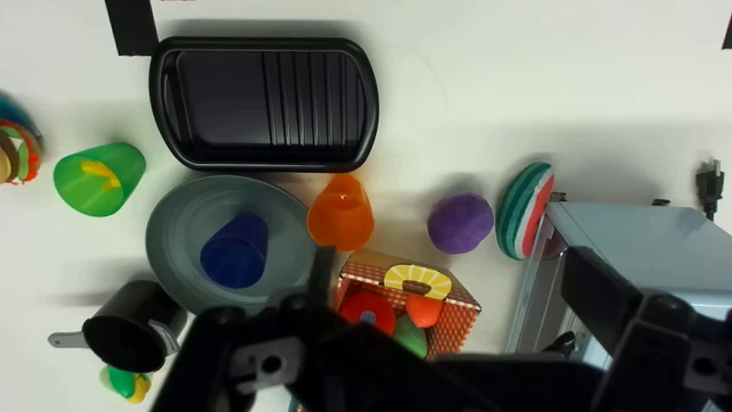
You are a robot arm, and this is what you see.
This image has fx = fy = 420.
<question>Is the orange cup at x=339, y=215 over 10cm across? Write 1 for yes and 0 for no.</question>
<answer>0</answer>
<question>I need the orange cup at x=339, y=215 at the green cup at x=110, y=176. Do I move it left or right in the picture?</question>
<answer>left</answer>
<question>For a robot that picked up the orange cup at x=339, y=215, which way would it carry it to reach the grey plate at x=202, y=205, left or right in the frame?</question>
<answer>left</answer>
